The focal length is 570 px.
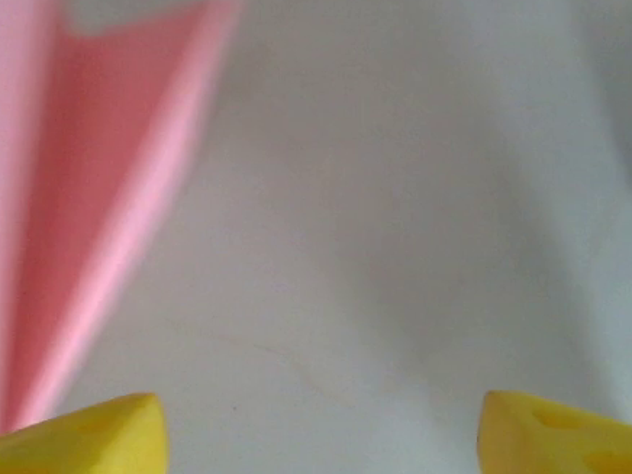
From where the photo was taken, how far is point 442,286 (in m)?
0.319

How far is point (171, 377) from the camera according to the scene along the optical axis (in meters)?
0.249

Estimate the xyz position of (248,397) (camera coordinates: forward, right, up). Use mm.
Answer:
(264, -31, -73)

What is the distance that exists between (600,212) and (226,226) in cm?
26.3

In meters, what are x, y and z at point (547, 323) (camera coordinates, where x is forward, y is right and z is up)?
(0.352, 0.142, -0.053)

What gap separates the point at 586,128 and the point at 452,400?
21.0cm

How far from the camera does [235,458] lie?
258mm

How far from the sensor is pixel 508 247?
34.3 cm

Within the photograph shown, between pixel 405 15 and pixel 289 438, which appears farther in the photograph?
pixel 405 15

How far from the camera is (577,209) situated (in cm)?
37.5

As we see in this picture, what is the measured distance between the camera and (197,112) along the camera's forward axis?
26.5 cm

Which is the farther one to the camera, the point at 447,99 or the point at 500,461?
the point at 447,99

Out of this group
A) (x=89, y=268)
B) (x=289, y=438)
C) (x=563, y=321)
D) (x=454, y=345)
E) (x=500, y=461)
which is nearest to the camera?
(x=500, y=461)

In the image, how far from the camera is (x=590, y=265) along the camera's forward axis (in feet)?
1.232

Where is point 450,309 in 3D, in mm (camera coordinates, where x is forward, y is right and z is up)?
(320, 75, -40)

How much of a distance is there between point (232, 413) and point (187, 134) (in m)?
0.129

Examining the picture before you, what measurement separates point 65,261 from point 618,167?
360mm

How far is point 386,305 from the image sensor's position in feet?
0.989

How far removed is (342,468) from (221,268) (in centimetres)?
11.5

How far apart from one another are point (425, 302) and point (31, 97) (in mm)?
216

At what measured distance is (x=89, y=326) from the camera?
9.29 inches

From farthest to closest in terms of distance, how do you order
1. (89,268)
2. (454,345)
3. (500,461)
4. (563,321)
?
(563,321) → (454,345) → (89,268) → (500,461)
